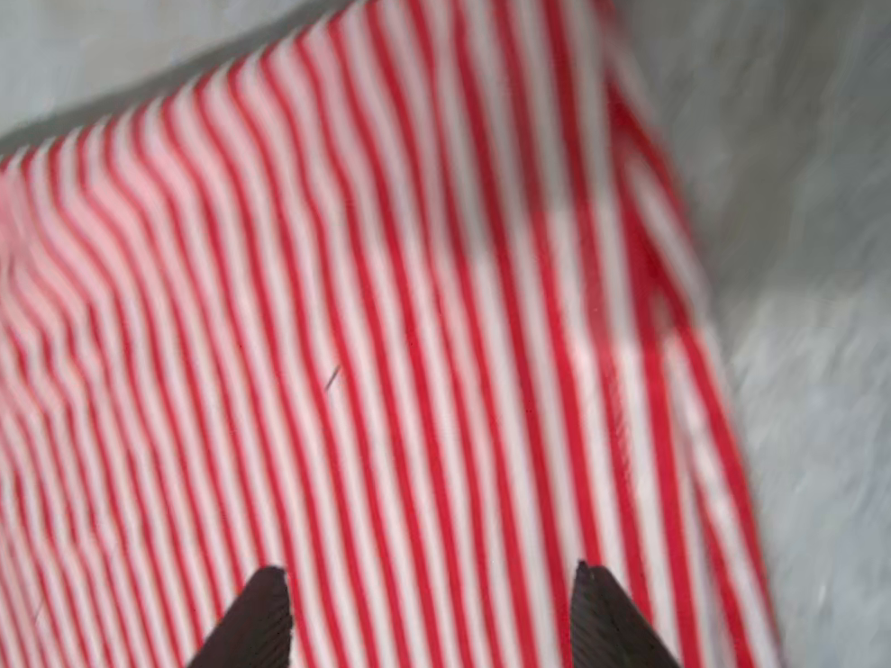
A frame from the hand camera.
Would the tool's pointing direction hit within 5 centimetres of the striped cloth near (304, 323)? yes
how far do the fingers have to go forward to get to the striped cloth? ~6.4 centimetres
